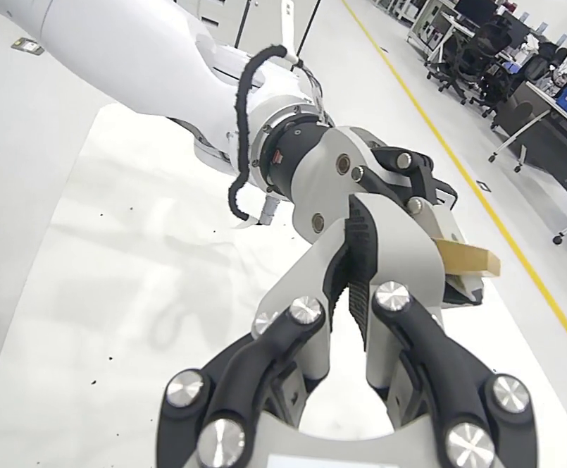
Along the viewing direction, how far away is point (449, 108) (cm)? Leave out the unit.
396.8
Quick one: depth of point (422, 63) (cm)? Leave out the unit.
494.4
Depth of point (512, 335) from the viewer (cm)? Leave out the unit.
45.1
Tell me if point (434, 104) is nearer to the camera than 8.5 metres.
Yes.
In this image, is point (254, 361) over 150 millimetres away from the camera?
No.
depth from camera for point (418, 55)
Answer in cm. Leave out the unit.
512.2
